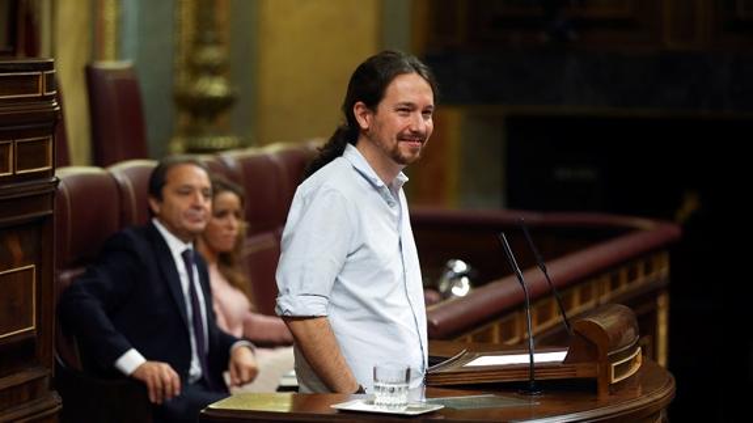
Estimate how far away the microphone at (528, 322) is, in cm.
630.1
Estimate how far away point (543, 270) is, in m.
6.66
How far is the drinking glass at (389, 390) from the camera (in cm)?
588.3
